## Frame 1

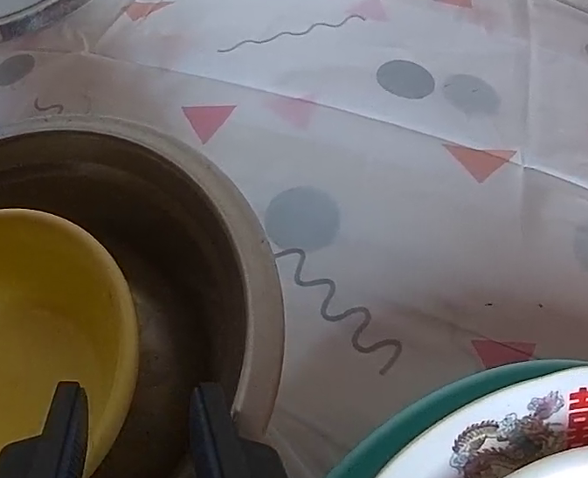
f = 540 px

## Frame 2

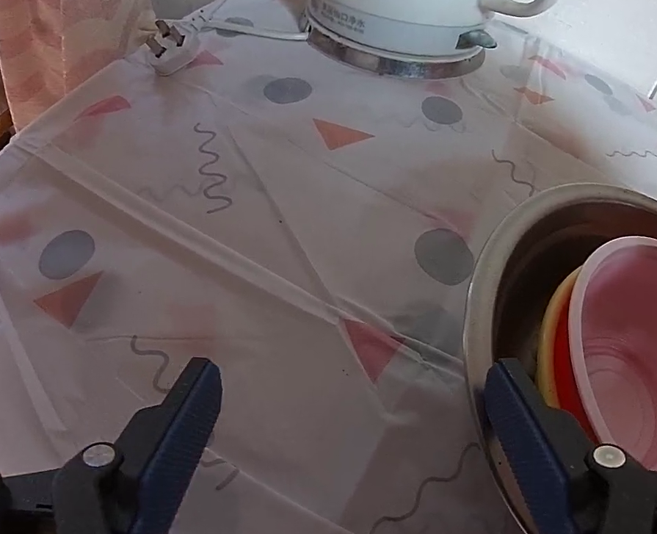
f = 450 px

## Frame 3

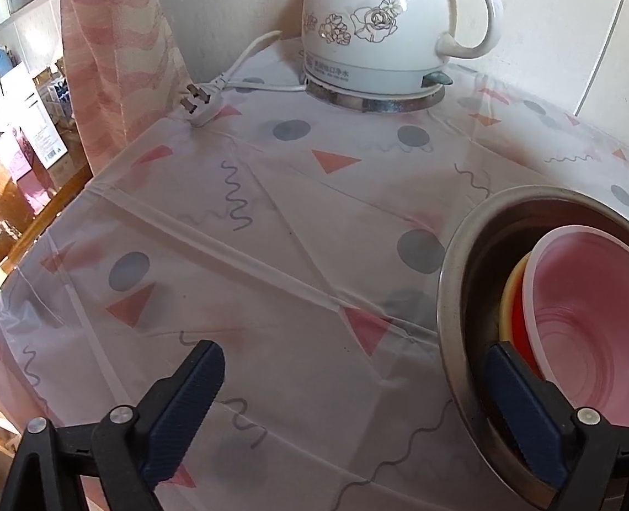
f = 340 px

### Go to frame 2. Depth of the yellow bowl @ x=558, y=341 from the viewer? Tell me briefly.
Somewhere near 129 millimeters.

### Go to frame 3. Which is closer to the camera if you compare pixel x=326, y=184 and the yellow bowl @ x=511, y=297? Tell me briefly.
The yellow bowl @ x=511, y=297 is in front.

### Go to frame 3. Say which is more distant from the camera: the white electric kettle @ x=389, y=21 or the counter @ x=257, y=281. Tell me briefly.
I think the white electric kettle.

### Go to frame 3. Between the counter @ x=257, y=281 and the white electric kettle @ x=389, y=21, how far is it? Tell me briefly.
Close to 220 millimeters.

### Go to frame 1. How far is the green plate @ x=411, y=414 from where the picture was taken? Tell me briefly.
That's 166 millimeters.

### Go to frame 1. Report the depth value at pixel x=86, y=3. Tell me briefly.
The camera is 322 millimeters from pixel x=86, y=3.

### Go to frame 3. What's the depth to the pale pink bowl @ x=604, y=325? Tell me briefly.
Around 138 millimeters.

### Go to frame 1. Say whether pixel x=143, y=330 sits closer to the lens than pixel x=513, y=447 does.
No

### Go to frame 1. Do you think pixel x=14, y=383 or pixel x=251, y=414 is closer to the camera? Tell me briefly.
Pretty sure it's pixel x=251, y=414.

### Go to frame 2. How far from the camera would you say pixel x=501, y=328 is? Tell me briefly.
About 151 millimeters.

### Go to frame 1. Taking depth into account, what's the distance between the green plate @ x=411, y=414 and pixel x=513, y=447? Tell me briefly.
Around 37 millimeters.

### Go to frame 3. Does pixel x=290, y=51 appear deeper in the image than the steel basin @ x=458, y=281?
Yes

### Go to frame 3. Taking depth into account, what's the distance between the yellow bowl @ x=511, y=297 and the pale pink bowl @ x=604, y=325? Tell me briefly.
Somewhere around 92 millimeters.

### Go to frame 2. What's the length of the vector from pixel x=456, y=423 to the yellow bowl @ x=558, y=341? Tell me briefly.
~58 millimeters

